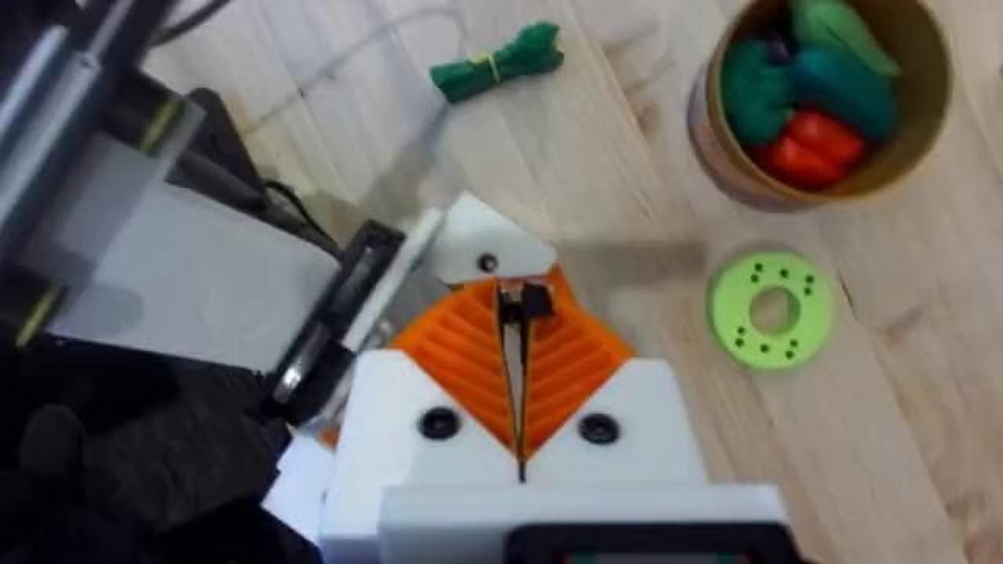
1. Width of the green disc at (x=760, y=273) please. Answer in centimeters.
Maybe 9.0 centimeters.
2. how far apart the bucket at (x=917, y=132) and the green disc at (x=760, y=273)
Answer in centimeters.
Roughly 13.1 centimeters.
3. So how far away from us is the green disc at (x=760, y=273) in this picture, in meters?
Somewhere near 0.425 meters.
